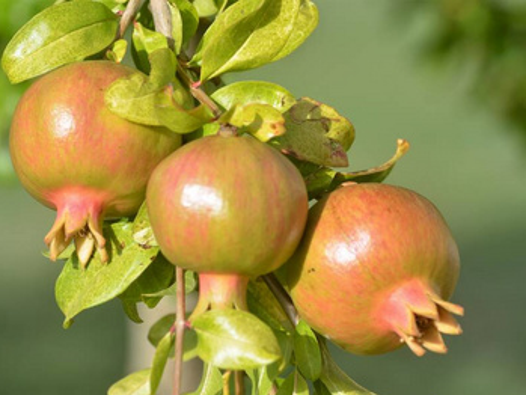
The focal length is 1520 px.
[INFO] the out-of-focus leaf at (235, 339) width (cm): 2.4
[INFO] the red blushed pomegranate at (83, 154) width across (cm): 7.1
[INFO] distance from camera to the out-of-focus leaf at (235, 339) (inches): 24.0
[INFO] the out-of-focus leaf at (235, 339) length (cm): 3.7
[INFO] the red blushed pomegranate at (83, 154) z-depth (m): 0.632
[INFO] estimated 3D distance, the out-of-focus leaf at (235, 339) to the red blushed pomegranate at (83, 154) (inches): 4.0
